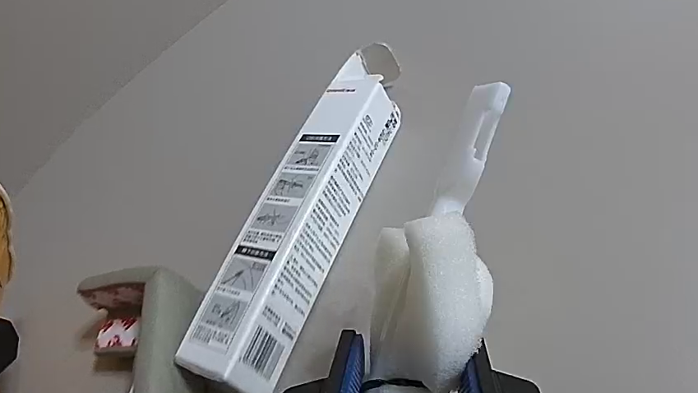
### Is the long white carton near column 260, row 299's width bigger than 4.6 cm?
no

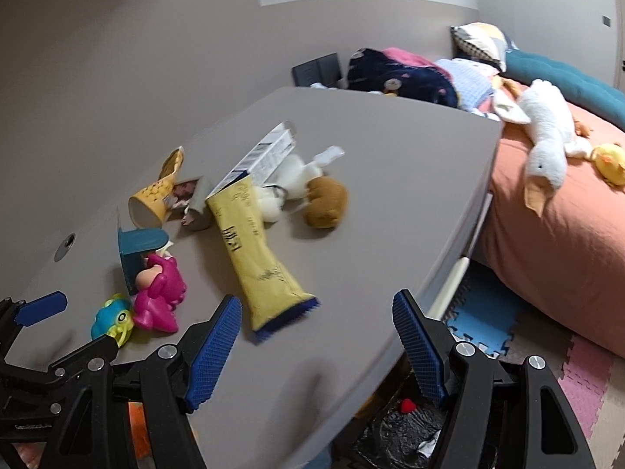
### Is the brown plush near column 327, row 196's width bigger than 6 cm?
no

